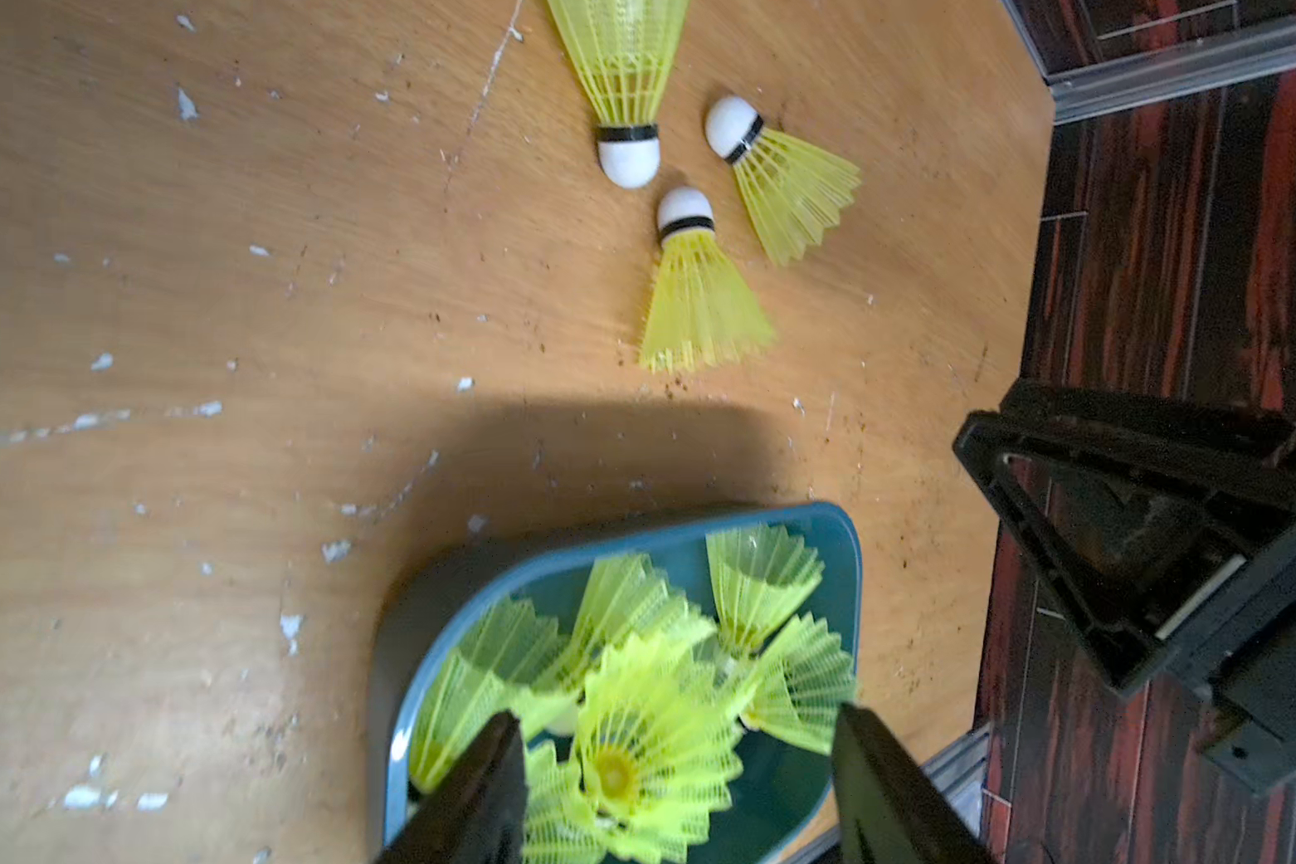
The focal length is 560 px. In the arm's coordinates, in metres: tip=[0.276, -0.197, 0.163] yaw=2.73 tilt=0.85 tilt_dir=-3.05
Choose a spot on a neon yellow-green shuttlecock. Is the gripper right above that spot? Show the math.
Neon yellow-green shuttlecock: at (764, 568)
Going straight down, the gripper lands at: (369, 534)
Gap right in the image ≈ 0.173 m
Gap up in the image ≈ -0.043 m
Image right, in the arm's axes = (cos(yaw), sin(yaw)) = (cos(2.73), sin(2.73)) = (-0.916, 0.400)
Image up, in the arm's axes = (-sin(yaw), cos(yaw)) = (-0.400, -0.916)
Move = gap right × image right + gap up × image up = 0.173 × (-0.916, 0.400) + (-0.043) × (-0.400, -0.916) = (-0.141, 0.109) m
Target = tip + move = (0.276, -0.197) + (-0.141, 0.109) = (0.135, -0.088) m
Length of the move = √((-0.141)² + 0.109²) = 0.178 m
Lined up (within 0.02 m)? 0.178 ≥ 0.02, so no
